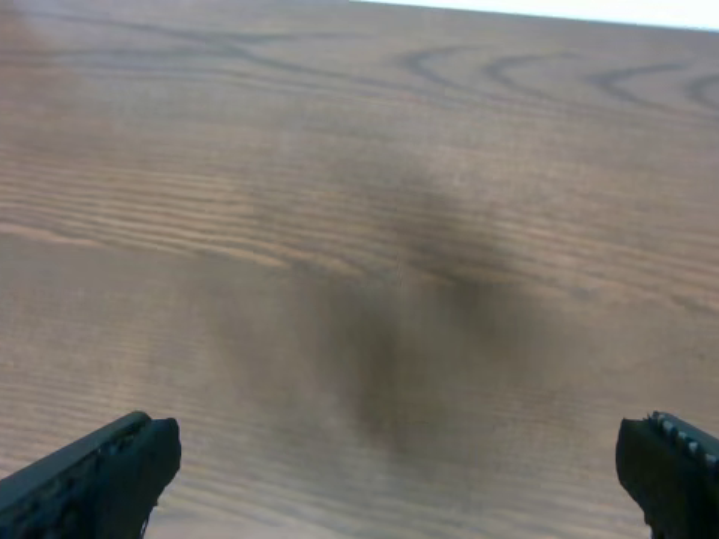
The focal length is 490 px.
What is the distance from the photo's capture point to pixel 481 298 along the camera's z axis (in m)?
0.372

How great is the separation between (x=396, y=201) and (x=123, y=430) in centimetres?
35.5

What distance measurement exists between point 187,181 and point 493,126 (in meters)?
0.285

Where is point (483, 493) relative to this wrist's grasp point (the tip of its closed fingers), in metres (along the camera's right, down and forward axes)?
(0.073, 0.111, 0.213)

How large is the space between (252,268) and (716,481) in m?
0.360

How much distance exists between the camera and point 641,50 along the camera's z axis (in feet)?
1.616

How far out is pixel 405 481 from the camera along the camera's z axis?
12.41 inches

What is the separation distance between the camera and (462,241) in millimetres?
397

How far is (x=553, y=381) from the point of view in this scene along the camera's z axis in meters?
0.337

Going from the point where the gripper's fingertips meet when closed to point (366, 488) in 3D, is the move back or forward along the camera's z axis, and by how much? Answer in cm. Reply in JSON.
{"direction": "forward", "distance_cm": 22.0}

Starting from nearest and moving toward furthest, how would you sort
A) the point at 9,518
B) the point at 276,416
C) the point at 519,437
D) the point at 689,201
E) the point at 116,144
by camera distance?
the point at 9,518
the point at 519,437
the point at 276,416
the point at 689,201
the point at 116,144

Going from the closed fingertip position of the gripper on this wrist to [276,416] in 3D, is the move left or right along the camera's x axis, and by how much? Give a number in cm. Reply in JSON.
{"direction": "left", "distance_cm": 6.4}

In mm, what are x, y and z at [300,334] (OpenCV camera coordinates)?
(-43, 49, 369)

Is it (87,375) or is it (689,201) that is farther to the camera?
(689,201)

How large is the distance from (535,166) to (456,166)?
0.072 m

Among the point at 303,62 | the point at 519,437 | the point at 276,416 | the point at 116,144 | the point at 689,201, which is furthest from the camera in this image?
the point at 303,62

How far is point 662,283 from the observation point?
366 millimetres

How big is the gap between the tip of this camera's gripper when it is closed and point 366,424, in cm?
25.0

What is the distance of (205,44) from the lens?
1.752 feet

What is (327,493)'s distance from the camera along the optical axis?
1.036 feet

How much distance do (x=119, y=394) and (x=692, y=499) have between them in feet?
1.200

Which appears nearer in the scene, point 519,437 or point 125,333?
point 519,437

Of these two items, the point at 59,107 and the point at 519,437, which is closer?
the point at 519,437

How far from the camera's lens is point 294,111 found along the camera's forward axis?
0.479 metres

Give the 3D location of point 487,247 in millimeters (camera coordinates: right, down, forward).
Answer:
(105, -18, 392)

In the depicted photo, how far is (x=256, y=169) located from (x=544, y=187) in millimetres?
257

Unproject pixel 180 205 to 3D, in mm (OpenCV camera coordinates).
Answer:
(-153, -55, 433)
